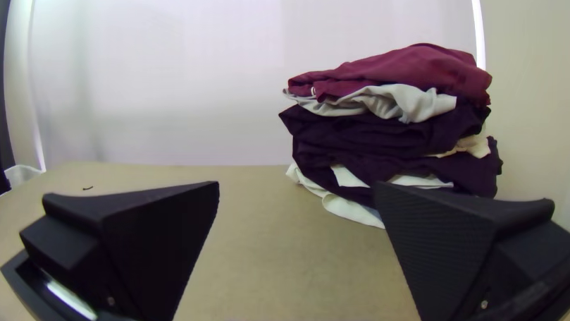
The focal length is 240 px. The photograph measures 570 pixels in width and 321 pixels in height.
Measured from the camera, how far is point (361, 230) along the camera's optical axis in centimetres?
31.2

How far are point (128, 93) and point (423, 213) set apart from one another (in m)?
0.844

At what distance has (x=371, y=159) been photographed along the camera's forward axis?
0.302 metres

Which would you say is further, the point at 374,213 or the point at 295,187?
the point at 295,187

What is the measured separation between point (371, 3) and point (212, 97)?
50.7 centimetres

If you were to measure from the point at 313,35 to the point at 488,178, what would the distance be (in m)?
0.519

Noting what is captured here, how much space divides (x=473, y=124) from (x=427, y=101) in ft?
0.211

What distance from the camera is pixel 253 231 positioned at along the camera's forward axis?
1.103ft

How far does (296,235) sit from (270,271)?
74mm

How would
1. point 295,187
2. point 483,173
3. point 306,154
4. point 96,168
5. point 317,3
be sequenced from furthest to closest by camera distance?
1. point 96,168
2. point 317,3
3. point 295,187
4. point 306,154
5. point 483,173

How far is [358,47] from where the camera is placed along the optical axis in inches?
21.97

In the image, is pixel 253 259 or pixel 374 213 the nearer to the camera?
pixel 253 259

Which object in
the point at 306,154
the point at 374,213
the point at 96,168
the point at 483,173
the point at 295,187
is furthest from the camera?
the point at 96,168

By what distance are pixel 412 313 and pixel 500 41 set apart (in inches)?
31.05

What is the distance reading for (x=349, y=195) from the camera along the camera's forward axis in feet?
1.124

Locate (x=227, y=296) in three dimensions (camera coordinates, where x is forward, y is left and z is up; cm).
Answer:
(22.3, 6.1, -14.6)

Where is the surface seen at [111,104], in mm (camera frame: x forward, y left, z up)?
(676, 615, 171)

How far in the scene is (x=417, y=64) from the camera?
0.250m

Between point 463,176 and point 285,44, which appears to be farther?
point 285,44

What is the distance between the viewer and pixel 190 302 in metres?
0.211

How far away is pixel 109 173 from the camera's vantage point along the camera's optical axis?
0.562 metres

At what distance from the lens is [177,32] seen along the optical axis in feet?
1.895

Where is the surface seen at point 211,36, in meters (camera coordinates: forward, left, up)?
(0.578, 0.209, 0.331)
